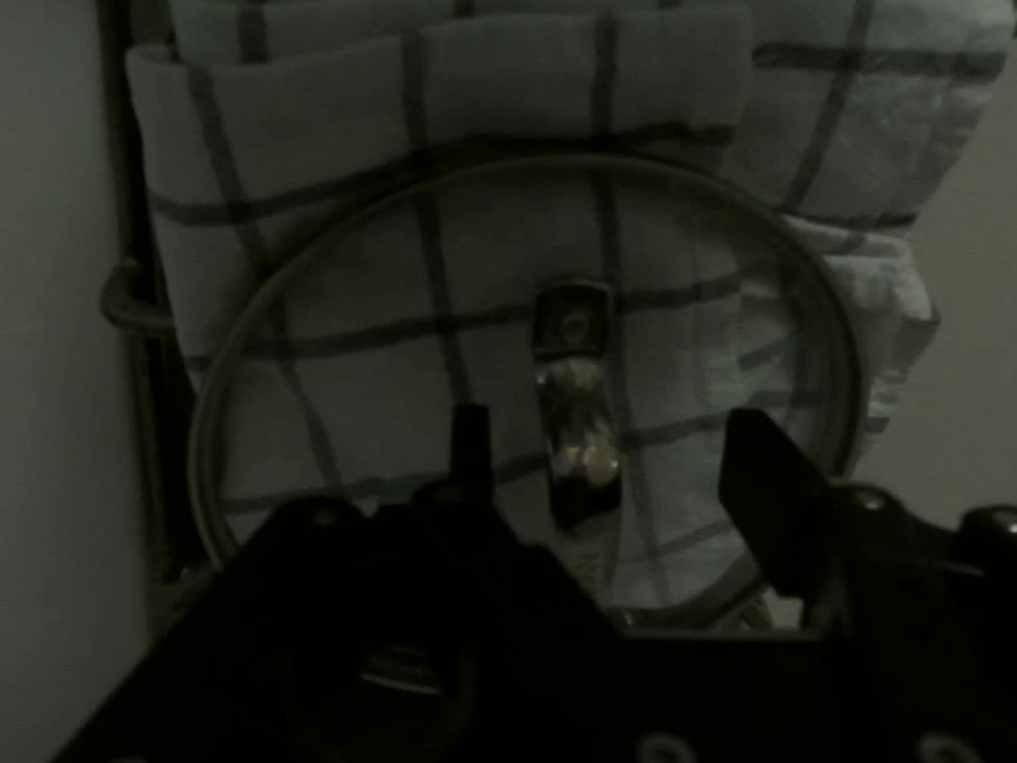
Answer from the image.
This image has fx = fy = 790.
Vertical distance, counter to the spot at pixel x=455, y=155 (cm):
6.2
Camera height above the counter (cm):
21.8
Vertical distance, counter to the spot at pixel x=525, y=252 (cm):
6.1
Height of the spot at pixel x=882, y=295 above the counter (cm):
6.2
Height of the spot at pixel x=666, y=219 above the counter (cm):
6.3
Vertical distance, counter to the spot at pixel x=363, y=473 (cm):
6.2
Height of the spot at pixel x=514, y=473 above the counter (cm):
6.5
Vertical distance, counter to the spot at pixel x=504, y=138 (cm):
6.3
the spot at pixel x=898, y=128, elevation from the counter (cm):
6.3
